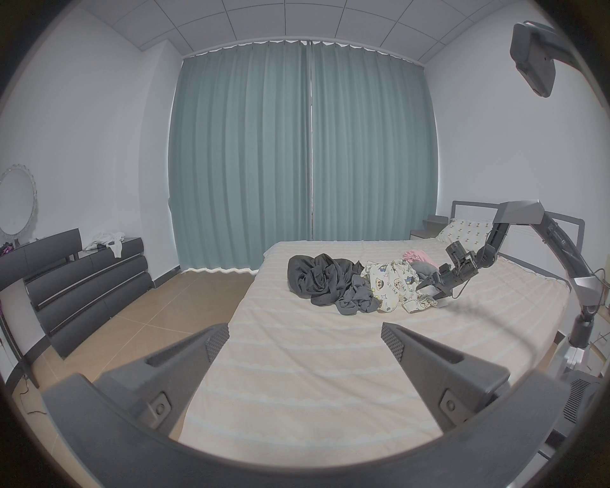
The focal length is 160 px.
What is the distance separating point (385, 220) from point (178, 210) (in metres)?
2.443

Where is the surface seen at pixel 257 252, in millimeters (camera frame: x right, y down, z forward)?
(-530, 100, 1838)

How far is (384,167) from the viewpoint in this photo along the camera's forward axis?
1.659 metres

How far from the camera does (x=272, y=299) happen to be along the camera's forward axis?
1.964ft

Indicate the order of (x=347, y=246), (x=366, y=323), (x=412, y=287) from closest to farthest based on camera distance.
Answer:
(x=366, y=323) < (x=412, y=287) < (x=347, y=246)

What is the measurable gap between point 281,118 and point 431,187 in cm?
200.4

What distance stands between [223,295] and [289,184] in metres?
1.268

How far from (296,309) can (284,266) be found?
0.415m

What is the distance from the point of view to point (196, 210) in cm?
165.6

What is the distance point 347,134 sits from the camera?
154.6 cm

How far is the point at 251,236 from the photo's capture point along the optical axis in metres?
1.790

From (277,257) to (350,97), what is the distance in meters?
1.902

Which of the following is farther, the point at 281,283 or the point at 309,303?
the point at 281,283

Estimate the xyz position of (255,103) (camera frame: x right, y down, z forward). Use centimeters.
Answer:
(-52.2, -151.6, 139.9)

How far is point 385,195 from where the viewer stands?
5.736 ft

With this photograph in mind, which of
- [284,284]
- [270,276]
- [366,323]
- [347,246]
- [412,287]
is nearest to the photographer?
[366,323]

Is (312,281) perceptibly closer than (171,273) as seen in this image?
Yes

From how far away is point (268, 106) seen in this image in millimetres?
1418

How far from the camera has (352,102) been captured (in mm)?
1448

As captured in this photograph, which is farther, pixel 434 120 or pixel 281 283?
pixel 434 120

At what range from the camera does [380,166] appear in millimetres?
1652

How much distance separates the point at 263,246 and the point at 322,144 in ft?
4.200

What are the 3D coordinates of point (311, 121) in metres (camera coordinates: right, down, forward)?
(0.079, -1.279, 1.481)
